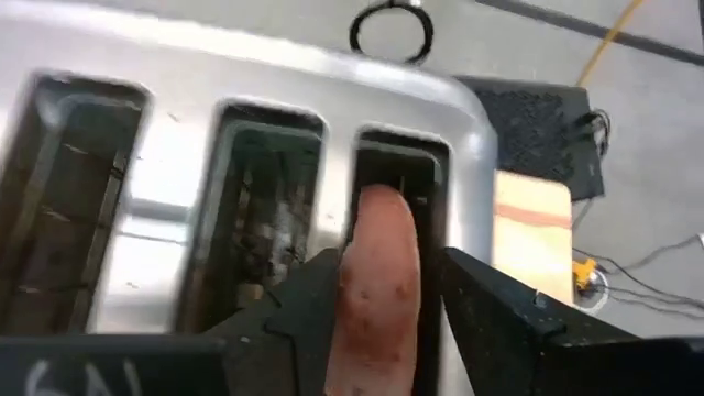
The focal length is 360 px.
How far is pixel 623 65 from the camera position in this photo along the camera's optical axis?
1.190 meters

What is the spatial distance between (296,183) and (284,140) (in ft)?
0.149

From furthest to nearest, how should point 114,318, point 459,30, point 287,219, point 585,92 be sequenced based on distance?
point 459,30, point 585,92, point 287,219, point 114,318

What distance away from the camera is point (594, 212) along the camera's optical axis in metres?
1.015

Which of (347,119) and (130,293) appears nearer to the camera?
(130,293)

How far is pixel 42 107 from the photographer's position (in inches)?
4.61

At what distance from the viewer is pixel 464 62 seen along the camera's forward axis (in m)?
1.116

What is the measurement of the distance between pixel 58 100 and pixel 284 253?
11.2 cm

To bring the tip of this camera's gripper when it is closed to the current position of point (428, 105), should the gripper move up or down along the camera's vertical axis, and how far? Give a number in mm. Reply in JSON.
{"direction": "up", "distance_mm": 54}

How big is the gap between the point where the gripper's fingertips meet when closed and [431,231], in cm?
3.1

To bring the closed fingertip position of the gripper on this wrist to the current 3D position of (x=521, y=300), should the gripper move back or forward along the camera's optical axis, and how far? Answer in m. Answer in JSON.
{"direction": "back", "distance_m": 0.040}

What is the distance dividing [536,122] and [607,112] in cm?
72.1

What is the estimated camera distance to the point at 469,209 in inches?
5.19

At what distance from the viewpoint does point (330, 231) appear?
0.116m

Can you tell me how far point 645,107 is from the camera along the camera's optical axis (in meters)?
1.153

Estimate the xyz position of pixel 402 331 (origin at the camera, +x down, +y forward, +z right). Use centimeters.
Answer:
(4.1, 10.8, 1.5)

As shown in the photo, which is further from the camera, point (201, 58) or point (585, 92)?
point (585, 92)

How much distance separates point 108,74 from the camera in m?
0.115

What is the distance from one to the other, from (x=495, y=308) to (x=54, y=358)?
6.9 centimetres

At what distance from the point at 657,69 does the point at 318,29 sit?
45.99 inches

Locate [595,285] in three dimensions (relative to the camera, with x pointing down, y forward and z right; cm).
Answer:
(23.4, 95.0, 65.6)

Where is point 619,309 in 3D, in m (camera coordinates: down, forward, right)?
(0.300, 0.950, 0.723)

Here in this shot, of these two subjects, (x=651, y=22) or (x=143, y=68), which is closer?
(x=143, y=68)

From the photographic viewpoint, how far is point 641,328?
947mm

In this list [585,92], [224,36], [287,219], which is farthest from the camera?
[585,92]

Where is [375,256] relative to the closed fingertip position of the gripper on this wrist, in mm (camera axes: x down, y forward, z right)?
(0, 3, -3)

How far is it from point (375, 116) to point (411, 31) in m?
0.995
